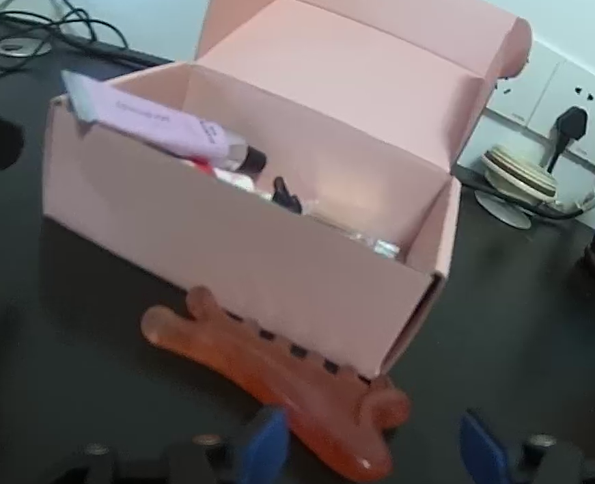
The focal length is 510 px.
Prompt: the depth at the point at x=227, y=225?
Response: It's 19.1 centimeters away.

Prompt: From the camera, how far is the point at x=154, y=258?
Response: It's roughly 21.0 centimeters from the lens.

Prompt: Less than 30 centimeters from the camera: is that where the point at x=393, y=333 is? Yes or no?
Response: yes

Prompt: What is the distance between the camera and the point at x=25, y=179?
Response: That's 24.6 centimeters.

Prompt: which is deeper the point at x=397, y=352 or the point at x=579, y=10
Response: The more distant is the point at x=579, y=10.

